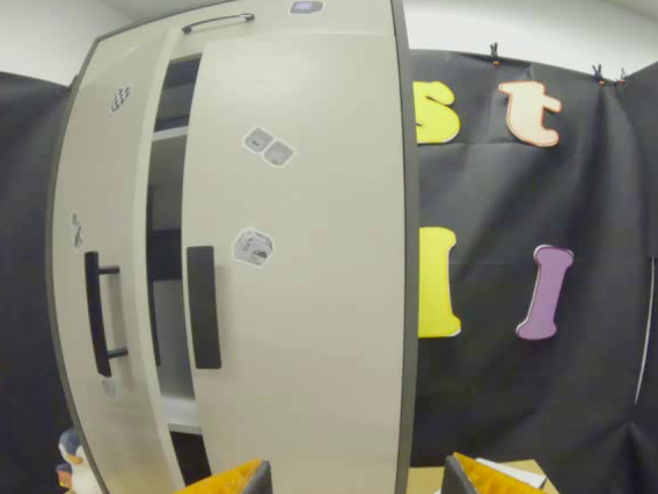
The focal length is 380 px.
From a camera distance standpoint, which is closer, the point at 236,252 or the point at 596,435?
the point at 236,252

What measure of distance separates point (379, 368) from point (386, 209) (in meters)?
0.206

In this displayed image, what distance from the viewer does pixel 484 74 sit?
38.25 inches

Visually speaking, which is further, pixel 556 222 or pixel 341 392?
pixel 556 222

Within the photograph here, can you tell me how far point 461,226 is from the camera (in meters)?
0.952

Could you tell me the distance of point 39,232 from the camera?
0.913 m

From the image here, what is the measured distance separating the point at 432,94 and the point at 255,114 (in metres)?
0.784

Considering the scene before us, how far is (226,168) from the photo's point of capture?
402 millimetres

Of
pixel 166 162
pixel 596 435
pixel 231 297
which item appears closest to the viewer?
pixel 231 297

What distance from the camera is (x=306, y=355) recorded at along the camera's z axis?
397mm

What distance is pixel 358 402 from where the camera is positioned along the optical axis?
0.399 m

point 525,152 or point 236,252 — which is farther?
point 525,152

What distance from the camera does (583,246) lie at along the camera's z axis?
871 millimetres

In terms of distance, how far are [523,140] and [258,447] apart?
105.8 centimetres

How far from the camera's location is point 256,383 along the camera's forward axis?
394 millimetres

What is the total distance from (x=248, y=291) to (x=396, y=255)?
0.169m

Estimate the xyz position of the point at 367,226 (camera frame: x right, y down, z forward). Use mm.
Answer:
(42, -26, 405)

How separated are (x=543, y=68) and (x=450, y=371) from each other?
113.4 cm

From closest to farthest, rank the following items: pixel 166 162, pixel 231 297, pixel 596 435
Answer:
pixel 231 297 → pixel 166 162 → pixel 596 435

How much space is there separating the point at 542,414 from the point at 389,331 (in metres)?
0.858

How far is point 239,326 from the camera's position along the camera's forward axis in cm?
39.2

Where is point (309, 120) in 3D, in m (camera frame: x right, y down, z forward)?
(-0.023, -0.168, 0.407)

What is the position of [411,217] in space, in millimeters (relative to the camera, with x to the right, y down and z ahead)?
(93, -40, 413)
